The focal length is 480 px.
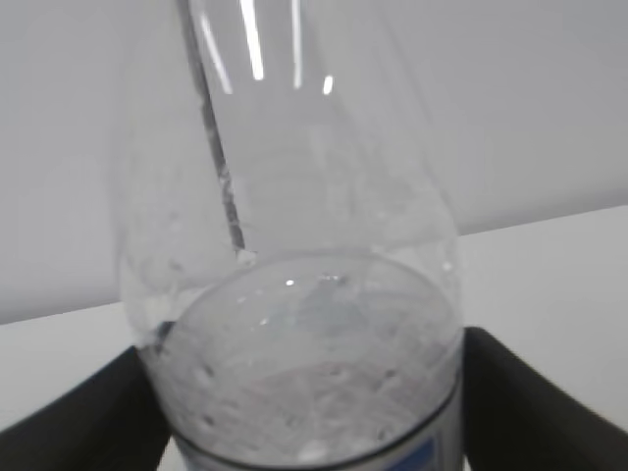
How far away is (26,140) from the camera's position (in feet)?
1.043

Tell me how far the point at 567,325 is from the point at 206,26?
0.897ft

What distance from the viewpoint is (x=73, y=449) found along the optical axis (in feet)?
0.225

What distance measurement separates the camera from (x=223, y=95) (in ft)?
1.050

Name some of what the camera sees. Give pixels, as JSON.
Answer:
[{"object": "water bottle", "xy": [295, 295]}]

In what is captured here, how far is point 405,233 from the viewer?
1.171ft

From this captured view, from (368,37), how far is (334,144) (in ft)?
0.239

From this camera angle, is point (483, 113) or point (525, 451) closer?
point (525, 451)

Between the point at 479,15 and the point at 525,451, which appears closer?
the point at 525,451

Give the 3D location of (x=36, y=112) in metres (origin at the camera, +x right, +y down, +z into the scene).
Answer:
(-0.177, -0.068, 0.311)

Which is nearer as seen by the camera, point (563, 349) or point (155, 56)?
point (563, 349)

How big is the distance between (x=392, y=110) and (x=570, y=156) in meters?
0.143

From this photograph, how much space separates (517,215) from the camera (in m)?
0.380

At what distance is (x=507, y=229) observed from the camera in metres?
0.363

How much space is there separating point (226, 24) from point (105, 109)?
0.095m

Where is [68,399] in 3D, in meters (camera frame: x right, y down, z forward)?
(-0.042, 0.031, 0.083)

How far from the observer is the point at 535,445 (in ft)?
0.264

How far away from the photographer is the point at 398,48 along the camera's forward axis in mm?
315
